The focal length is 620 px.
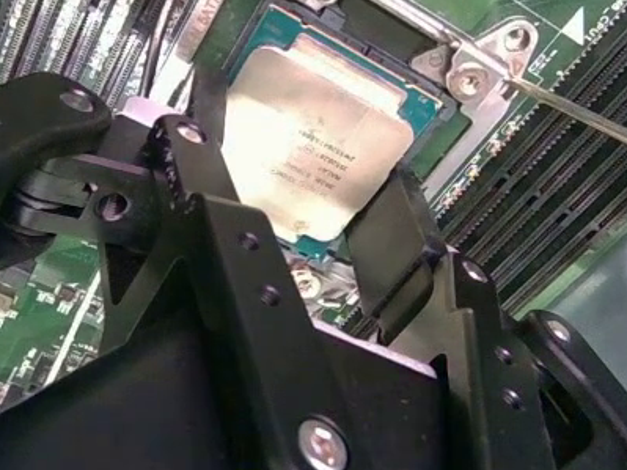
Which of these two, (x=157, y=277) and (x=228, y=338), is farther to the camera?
(x=157, y=277)

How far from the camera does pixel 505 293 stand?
0.605 ft

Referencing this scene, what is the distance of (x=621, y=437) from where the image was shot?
10.1 centimetres

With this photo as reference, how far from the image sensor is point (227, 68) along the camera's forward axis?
14.1cm

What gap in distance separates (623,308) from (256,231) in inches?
4.85

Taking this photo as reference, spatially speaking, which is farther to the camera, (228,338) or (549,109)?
(549,109)

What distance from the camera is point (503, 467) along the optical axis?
7.8 cm

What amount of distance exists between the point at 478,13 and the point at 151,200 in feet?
0.276

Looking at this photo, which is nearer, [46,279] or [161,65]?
[161,65]

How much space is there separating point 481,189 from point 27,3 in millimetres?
119

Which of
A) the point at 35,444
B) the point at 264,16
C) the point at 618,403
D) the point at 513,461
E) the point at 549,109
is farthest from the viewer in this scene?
the point at 549,109

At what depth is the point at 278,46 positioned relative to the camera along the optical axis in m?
0.134

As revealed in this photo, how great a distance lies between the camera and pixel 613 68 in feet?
0.477

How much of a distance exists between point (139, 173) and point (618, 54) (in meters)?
0.110

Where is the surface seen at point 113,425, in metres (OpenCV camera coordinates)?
(-0.020, 0.019, 0.062)

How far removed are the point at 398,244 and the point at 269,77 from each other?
46 mm

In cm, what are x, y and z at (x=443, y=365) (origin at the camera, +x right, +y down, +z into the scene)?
(2.0, 2.0, 10.1)

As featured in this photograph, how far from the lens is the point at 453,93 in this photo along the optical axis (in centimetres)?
14.3

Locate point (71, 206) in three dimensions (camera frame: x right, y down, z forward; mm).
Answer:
(-41, -5, 102)

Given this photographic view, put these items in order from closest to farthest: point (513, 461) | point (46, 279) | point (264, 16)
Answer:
point (513, 461) < point (264, 16) < point (46, 279)

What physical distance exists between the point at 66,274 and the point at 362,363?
0.120m

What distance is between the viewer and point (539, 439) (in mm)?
86

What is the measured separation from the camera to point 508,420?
0.282 ft
